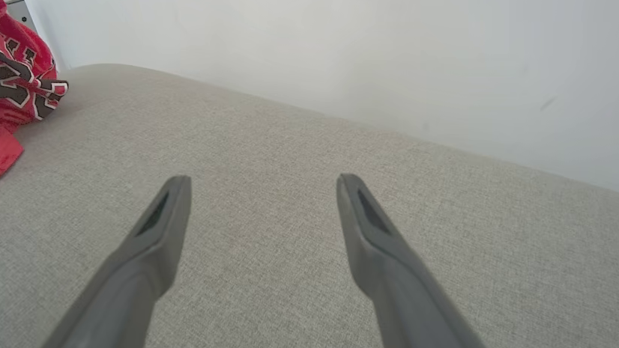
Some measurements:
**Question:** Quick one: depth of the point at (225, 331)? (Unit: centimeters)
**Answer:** Depth: 18.2 centimeters.

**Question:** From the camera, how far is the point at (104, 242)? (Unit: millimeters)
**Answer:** Roughly 222 millimeters.

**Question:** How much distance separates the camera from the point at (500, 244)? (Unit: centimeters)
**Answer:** The camera is 23.4 centimeters from the point at (500, 244).

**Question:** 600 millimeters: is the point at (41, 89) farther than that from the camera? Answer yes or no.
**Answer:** No

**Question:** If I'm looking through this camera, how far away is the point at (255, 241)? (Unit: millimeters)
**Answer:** 225 millimeters from the camera.

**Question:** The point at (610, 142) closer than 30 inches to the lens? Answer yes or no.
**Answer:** Yes

